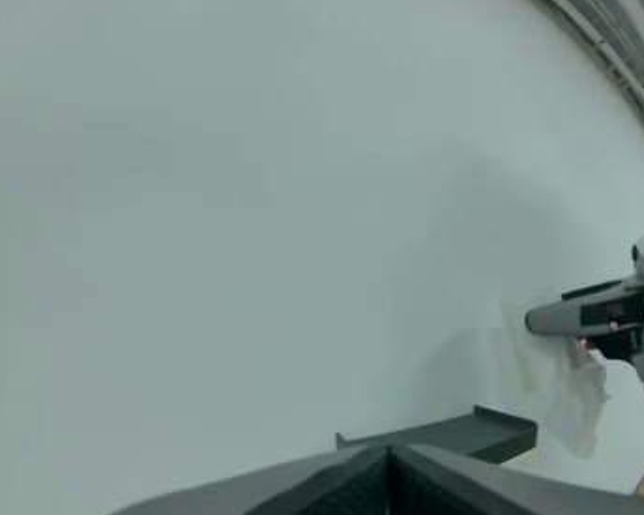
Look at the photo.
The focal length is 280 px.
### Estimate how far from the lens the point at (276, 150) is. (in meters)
0.273 m

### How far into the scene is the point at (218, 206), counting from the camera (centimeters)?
24.5 cm

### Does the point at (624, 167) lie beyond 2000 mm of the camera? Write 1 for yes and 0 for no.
0

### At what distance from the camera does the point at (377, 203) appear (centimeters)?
28.8 cm

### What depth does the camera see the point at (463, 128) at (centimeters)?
36.4 cm

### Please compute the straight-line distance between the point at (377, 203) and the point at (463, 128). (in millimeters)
208 mm

